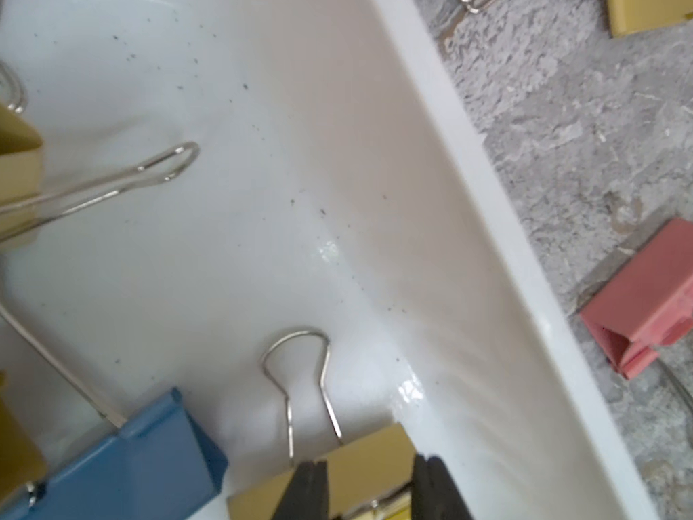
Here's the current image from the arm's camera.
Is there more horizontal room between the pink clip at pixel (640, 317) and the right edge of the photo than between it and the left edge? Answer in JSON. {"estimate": "no"}
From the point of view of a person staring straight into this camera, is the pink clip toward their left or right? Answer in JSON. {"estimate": "left"}
